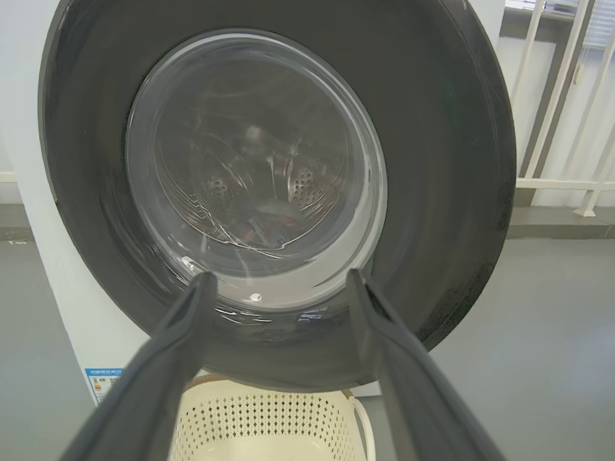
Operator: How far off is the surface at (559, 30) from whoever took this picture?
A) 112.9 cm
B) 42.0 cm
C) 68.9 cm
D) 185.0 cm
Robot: A
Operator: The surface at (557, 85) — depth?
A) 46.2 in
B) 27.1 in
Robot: A
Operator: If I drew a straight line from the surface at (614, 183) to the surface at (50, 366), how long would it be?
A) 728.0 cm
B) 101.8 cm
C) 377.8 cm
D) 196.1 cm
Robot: D
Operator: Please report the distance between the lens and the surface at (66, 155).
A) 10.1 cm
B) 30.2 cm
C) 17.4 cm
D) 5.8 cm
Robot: B
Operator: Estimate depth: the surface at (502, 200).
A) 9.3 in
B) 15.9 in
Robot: A
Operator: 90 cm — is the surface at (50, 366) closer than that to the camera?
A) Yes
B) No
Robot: A
